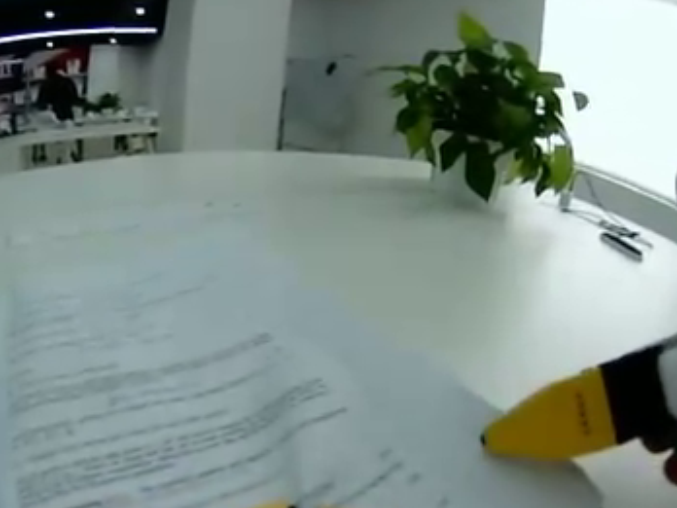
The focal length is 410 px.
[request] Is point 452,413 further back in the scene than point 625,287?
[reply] No
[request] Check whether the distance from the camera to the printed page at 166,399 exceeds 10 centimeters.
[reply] Yes
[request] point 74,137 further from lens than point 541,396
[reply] Yes
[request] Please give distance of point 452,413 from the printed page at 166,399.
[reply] 12.3 centimeters
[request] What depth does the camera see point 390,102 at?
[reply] 286.1 centimeters
